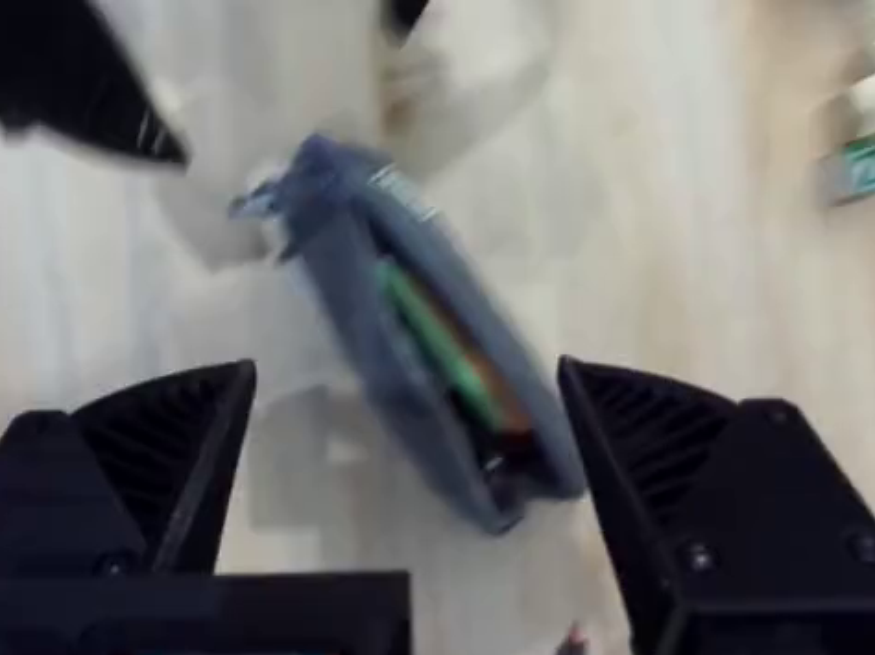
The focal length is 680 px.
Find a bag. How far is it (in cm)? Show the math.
Pixel: (442, 362)
Edge pixels: (295, 157), (540, 497)
Span in pixels = √((540 - 295)² + (497 - 157)²) = 419 px
True span ≈ 22.3 cm
Depth = focal length · true span / span in pixels = 680 · 22.3 / 419 = 36.2 cm
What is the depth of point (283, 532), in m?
0.394
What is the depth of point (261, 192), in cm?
35.2
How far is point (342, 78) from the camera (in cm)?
41.0
